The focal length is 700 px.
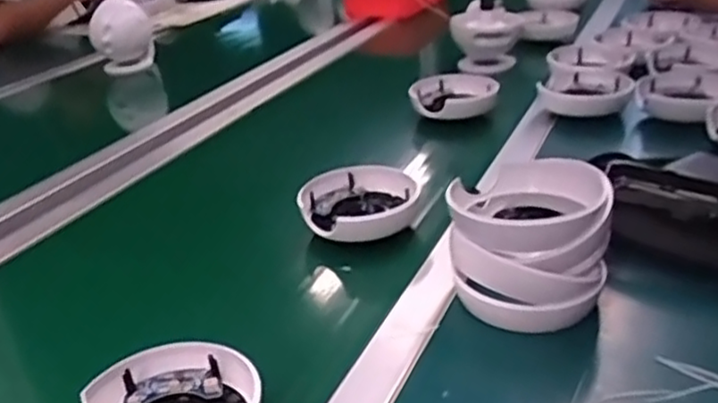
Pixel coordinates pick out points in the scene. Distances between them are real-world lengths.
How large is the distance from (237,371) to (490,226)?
20.4 centimetres

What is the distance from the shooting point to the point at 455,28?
3.752 ft

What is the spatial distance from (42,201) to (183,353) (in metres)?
0.503

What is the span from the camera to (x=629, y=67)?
1003mm

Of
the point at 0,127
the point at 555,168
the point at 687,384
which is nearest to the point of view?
the point at 687,384

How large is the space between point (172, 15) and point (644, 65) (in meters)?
1.320

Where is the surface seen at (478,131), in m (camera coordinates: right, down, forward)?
(0.172, -0.101, 1.006)

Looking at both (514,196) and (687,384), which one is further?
(514,196)

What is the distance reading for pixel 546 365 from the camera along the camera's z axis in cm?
50.3

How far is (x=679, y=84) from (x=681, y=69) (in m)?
0.021

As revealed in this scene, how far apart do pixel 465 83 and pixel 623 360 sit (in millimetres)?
563

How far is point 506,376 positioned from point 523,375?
0.042 ft

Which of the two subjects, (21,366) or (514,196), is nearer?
(514,196)

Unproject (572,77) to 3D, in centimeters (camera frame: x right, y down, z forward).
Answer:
(29.4, -17.1, 95.7)

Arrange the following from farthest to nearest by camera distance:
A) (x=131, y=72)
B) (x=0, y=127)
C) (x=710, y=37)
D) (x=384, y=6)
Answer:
(x=0, y=127) → (x=384, y=6) → (x=131, y=72) → (x=710, y=37)

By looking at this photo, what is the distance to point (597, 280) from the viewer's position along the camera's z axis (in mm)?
537

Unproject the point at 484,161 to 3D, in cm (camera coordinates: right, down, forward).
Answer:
(18.4, -5.8, 101.7)

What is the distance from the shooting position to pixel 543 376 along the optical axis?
489 millimetres

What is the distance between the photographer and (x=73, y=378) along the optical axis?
945 mm

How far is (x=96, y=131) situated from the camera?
6.482ft

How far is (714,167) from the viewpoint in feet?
2.217

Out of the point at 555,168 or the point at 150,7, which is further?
the point at 150,7

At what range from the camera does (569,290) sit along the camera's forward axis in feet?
1.646
